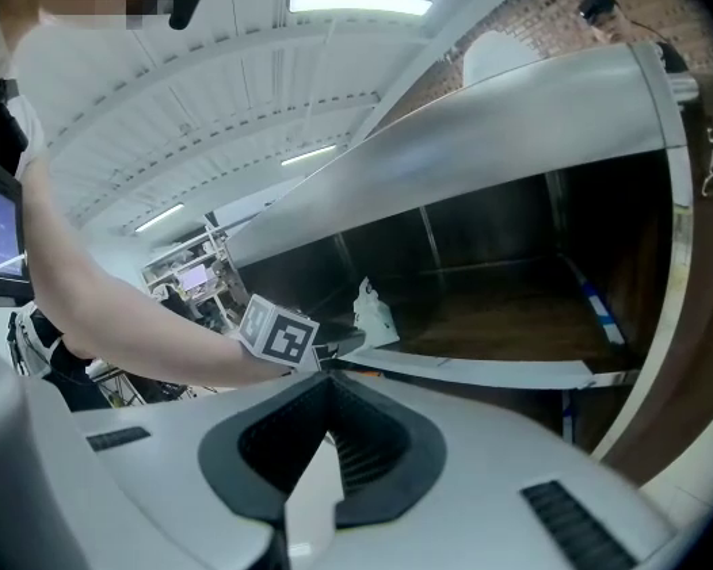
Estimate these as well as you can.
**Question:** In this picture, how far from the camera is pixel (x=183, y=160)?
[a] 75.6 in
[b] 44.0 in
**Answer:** a

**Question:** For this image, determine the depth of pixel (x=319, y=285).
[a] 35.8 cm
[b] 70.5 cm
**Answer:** b

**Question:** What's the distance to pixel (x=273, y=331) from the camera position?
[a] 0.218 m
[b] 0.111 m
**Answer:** a

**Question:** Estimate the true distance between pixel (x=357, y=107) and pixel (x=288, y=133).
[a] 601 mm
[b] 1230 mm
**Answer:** b

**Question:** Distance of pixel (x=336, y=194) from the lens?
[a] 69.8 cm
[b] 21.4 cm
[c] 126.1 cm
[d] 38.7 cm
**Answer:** b

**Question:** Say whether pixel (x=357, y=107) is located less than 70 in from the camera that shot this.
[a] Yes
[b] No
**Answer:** b

